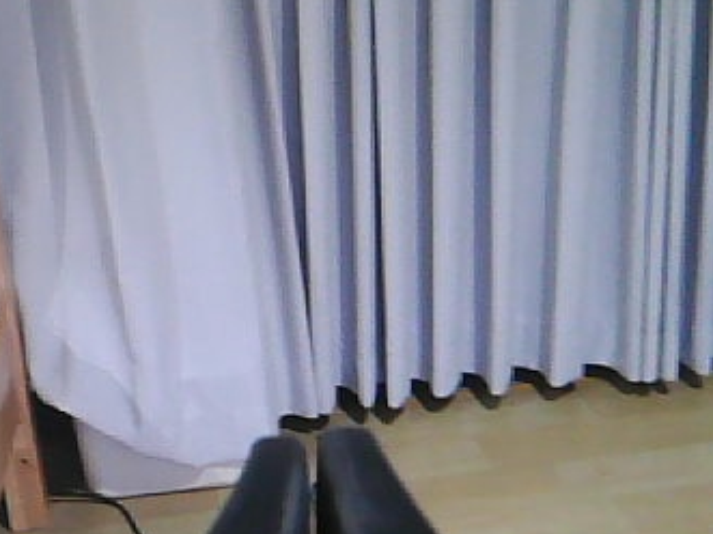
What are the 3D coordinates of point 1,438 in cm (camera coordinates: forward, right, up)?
(153.3, -51.3, -24.8)

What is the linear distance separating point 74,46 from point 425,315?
2.752 feet

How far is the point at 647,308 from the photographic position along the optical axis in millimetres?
2080

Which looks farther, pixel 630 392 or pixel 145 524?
pixel 630 392

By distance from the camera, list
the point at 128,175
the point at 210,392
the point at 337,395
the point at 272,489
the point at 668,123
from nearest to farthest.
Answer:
the point at 272,489
the point at 128,175
the point at 210,392
the point at 668,123
the point at 337,395

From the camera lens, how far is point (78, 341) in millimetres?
1719

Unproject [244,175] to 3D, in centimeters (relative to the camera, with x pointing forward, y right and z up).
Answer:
(175.3, -18.4, 15.1)

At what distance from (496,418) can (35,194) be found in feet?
3.179

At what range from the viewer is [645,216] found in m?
2.020

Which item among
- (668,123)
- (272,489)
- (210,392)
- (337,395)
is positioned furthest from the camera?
(337,395)

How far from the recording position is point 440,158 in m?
1.920

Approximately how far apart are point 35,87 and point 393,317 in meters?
0.760

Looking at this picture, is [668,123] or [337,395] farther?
[337,395]

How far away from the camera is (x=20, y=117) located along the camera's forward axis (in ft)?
5.505

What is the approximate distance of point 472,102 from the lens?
1.930 metres

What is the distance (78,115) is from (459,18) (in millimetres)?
675

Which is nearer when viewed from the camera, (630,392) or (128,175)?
(128,175)

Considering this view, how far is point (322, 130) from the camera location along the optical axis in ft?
6.086

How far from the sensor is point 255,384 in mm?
1814

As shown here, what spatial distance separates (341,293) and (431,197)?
0.809ft

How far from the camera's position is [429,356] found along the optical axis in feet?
6.828

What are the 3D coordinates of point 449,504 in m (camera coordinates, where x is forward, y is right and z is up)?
(1.830, 0.156, -0.403)

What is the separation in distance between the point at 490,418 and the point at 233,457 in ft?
1.750
